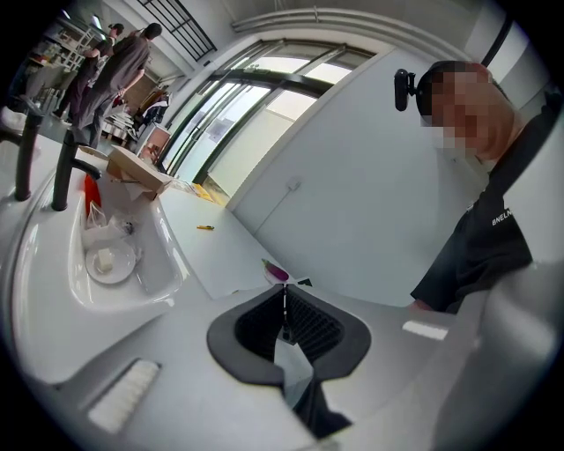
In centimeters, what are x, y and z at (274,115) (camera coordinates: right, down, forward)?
(-11.9, -135.4, 142.4)

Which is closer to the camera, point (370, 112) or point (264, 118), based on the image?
point (370, 112)

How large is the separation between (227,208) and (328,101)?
4.449 ft

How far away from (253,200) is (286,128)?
1.00 m

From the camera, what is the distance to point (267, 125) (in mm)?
1437

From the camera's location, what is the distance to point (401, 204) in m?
0.77

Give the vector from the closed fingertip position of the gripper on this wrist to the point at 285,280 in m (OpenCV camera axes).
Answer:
(0.003, 0.258, 0.559)

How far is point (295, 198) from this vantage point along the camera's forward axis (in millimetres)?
978

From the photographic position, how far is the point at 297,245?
37.45 inches

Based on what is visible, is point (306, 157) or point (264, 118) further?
point (264, 118)

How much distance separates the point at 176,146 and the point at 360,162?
2932 millimetres

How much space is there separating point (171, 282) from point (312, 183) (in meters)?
0.96

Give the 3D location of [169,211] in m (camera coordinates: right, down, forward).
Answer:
(-0.500, -0.044, 0.476)

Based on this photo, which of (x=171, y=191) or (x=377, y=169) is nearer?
(x=171, y=191)

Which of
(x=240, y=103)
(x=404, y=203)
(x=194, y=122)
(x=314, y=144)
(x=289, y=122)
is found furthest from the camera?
(x=194, y=122)

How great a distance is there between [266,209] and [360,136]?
96.4 centimetres

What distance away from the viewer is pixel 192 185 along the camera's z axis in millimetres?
1444

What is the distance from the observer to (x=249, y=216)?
41.97 inches

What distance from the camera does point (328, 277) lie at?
2.876ft

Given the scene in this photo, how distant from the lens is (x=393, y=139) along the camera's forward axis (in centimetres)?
79.2

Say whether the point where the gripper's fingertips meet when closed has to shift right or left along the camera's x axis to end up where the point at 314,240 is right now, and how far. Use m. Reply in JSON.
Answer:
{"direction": "right", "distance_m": 0.207}

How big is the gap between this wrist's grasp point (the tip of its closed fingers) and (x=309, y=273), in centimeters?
88.2

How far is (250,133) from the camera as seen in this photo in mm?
1499

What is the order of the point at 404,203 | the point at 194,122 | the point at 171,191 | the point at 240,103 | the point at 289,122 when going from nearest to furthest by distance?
the point at 171,191 → the point at 404,203 → the point at 289,122 → the point at 240,103 → the point at 194,122

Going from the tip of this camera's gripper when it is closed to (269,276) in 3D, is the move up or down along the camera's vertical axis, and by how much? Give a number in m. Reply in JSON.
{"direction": "down", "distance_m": 0.218}

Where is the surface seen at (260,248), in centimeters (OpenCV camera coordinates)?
(-15.8, 18.1, 87.4)

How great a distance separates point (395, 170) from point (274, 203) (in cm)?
96.9
